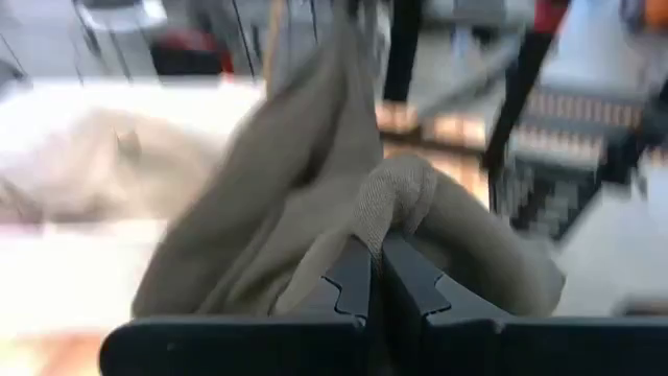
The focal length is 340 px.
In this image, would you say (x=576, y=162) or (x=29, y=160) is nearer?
(x=29, y=160)

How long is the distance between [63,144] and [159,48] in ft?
7.817

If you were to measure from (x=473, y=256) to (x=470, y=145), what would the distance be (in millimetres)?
751

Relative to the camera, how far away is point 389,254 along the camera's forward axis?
86 millimetres

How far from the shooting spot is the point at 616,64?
3082 mm

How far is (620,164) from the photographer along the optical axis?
68.1 centimetres

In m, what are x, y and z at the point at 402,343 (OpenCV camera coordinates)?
(0.014, 0.032, 0.071)

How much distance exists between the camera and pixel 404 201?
0.107 m

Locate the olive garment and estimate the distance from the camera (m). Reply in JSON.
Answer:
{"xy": [395, 204], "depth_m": 0.105}

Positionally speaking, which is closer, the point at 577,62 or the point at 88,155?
the point at 88,155

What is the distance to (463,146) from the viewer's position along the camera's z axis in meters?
0.807

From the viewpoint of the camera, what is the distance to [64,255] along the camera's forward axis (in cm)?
32.0

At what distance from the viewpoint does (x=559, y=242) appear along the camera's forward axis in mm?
818

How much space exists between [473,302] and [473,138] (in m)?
0.862

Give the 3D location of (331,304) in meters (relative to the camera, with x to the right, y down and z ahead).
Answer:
(-0.001, 0.021, 0.062)

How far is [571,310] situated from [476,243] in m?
1.633

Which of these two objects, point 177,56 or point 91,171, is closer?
point 91,171

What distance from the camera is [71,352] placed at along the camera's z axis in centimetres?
43.5
